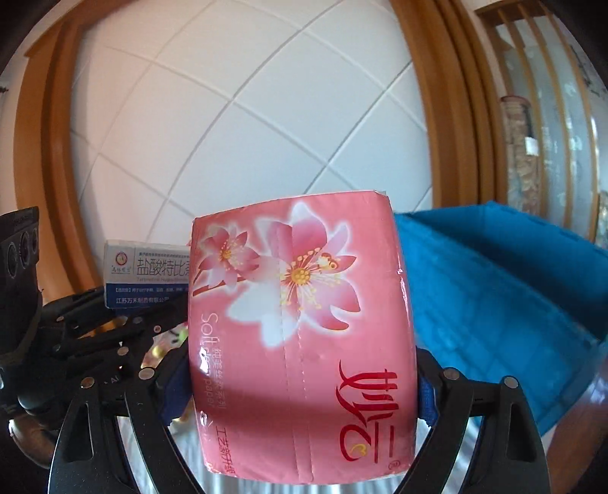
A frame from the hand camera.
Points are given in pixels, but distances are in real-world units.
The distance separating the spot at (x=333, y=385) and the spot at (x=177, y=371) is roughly 6 cm.
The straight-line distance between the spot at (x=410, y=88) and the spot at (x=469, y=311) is 95 cm.
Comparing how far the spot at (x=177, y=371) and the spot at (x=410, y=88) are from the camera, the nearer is the spot at (x=177, y=371).
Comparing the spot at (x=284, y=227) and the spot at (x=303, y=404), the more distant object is the spot at (x=284, y=227).
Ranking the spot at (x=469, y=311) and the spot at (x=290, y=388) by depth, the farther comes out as the spot at (x=469, y=311).
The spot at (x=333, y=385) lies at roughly 7 cm from the camera.
